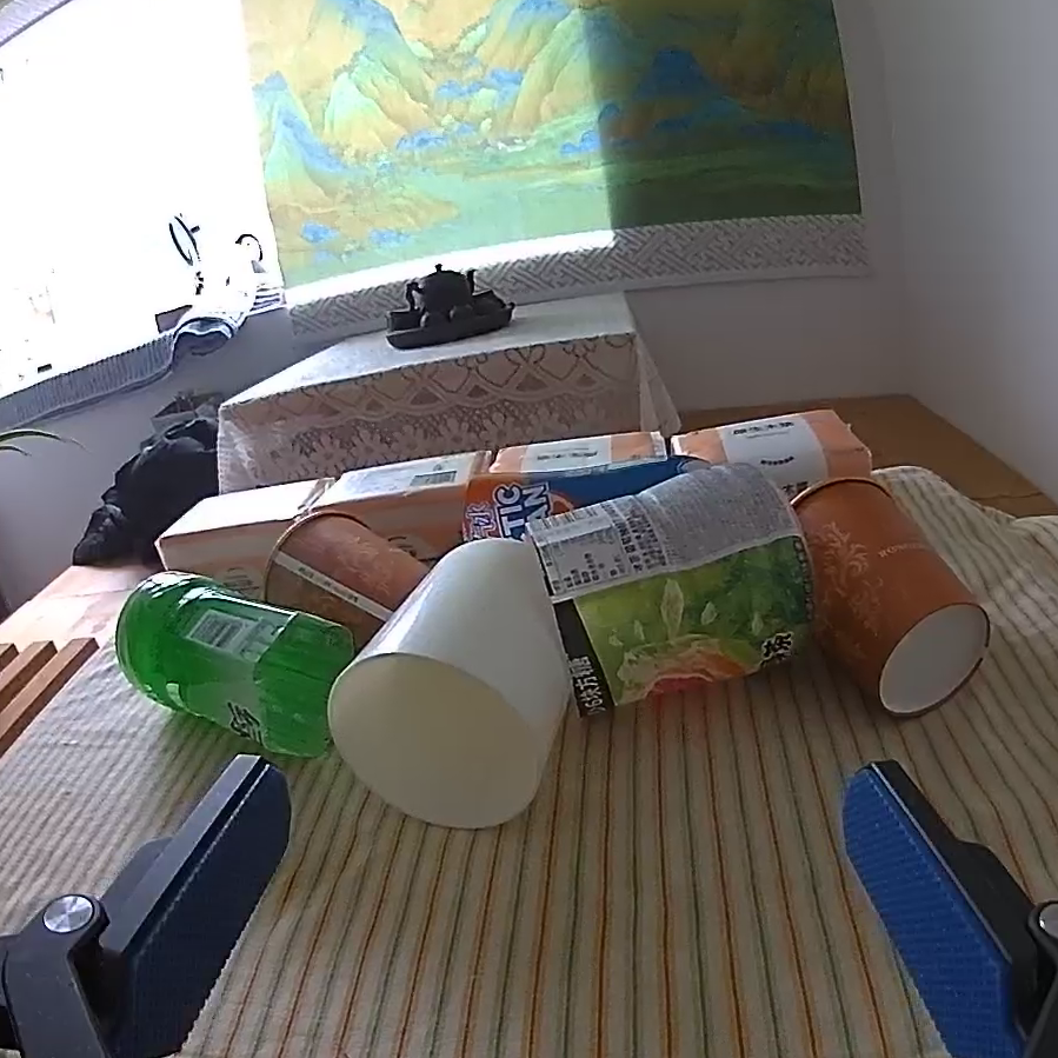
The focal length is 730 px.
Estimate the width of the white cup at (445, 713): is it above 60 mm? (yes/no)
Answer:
Yes.
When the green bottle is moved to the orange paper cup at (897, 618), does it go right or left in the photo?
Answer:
right
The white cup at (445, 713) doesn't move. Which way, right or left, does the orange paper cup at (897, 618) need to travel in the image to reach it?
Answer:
left
